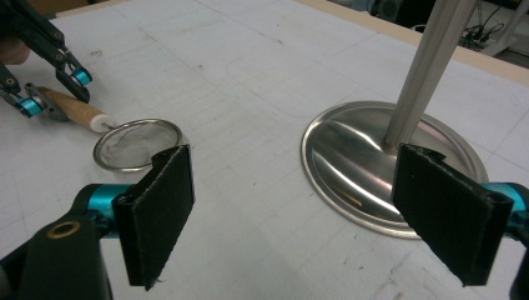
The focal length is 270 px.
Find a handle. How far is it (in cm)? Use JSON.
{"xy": [81, 113], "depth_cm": 25.2}
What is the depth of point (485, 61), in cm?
34.6
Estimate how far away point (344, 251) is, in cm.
17.6
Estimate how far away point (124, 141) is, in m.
0.252
